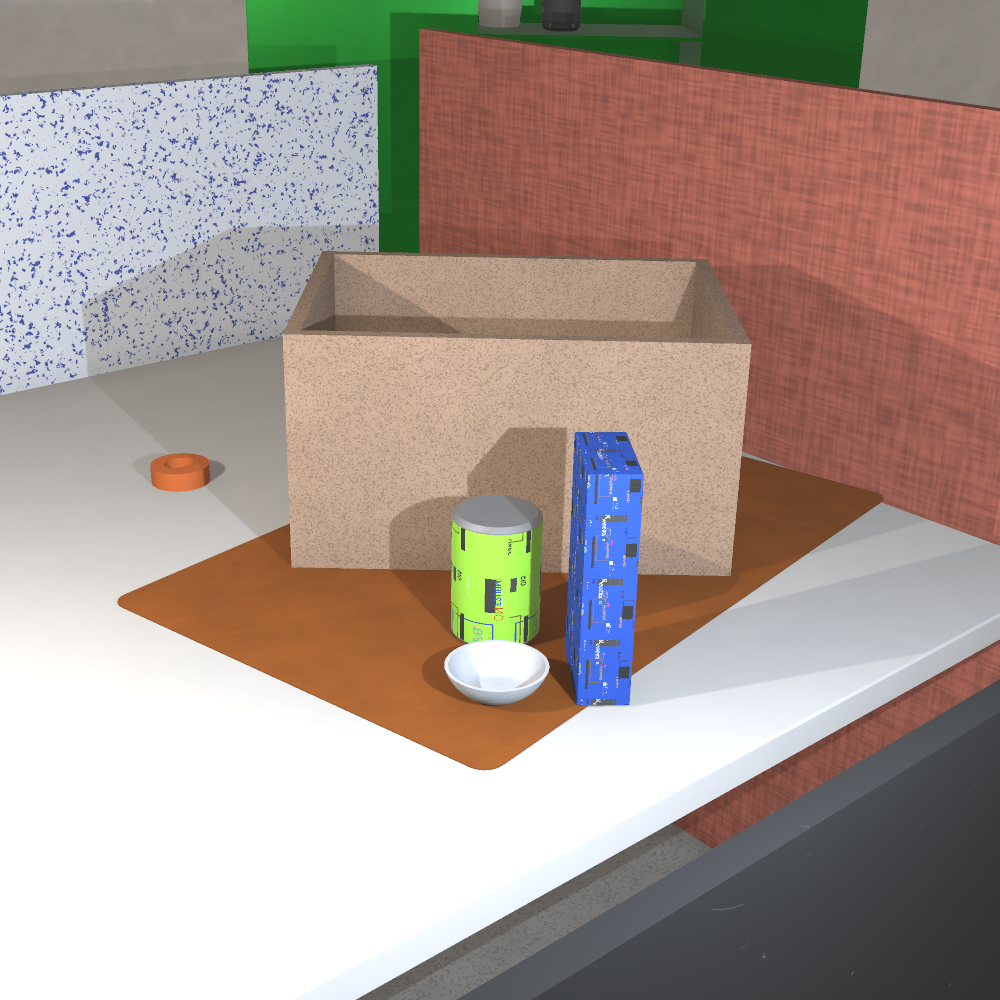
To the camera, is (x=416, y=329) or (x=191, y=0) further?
(x=191, y=0)

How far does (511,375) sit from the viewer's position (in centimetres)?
128.1

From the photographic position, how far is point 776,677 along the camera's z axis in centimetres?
118.8

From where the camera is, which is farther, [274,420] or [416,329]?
[274,420]

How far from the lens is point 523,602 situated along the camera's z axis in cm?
120.4

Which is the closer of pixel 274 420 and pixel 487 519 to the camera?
pixel 487 519

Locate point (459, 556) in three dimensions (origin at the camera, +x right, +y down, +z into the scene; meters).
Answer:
(-0.033, 0.045, 1.197)

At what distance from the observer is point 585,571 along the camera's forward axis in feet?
3.587

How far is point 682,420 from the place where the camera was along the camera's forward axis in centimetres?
129.6

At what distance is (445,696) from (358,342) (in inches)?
12.63

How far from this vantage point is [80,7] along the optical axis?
3382mm

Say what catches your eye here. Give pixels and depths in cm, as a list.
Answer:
- can [496,569]: 118.4 cm

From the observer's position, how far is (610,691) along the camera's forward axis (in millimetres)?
1135

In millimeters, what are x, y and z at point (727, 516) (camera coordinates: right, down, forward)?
(204, 15, 1332)

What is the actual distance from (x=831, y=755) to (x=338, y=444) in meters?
0.815

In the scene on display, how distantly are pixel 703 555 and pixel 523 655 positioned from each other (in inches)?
9.88

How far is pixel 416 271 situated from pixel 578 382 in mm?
327

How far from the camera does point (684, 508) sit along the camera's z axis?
1.329 m
